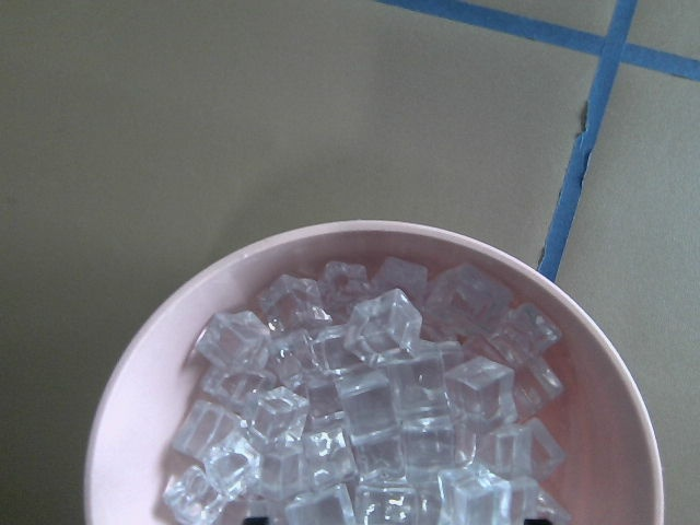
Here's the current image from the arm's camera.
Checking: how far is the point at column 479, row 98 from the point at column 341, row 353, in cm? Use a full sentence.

Taking depth into account, the point at column 479, row 98 and the point at column 341, row 353 are 15.1 cm apart.

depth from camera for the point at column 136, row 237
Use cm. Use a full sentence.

The camera is separated from the point at column 136, row 237 by 27.6 cm.

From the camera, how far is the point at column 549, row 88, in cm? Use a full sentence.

The camera's distance to the point at column 549, row 88 comes out to 26.0 cm.

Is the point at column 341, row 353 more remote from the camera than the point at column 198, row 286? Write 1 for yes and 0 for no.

1

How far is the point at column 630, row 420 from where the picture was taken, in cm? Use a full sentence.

The camera sees the point at column 630, row 420 at a depth of 17.3 cm.

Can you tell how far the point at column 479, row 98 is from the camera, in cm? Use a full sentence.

The point at column 479, row 98 sits 26.3 cm from the camera.

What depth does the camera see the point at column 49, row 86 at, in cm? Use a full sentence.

The point at column 49, row 86 has a depth from the camera of 27.5 cm.

